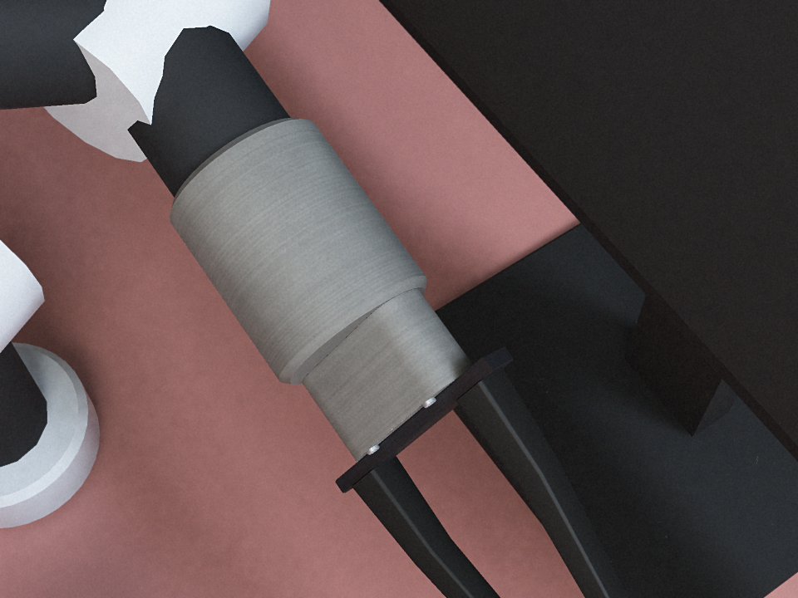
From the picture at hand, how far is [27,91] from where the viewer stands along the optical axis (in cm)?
42.7

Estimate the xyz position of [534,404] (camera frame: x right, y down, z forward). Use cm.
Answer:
(7.1, 5.5, 64.1)

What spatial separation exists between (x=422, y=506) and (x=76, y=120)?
0.657 ft

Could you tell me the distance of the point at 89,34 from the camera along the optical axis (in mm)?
428

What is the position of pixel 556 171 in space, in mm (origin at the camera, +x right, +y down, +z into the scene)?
(76, -61, 586)

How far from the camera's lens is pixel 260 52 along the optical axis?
2.543ft

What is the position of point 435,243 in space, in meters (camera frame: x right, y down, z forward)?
(0.021, -0.032, 0.703)

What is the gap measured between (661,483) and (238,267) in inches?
11.38

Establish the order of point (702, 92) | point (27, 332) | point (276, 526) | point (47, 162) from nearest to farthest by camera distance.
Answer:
point (702, 92) → point (276, 526) → point (27, 332) → point (47, 162)

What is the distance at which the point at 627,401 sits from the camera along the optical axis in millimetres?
642

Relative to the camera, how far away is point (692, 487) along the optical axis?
61.8 cm

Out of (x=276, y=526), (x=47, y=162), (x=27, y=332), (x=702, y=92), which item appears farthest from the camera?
(x=47, y=162)

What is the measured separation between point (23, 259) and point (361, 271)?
1.132 feet

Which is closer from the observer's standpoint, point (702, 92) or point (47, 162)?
point (702, 92)

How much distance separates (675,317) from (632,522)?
11.5cm

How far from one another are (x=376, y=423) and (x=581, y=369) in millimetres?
242

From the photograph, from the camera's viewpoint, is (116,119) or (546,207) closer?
(116,119)

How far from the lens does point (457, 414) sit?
2.117 ft

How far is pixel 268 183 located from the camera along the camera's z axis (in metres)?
0.425

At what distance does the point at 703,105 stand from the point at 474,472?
25.3 centimetres

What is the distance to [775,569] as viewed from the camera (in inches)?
23.49

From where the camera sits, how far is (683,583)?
23.37 inches
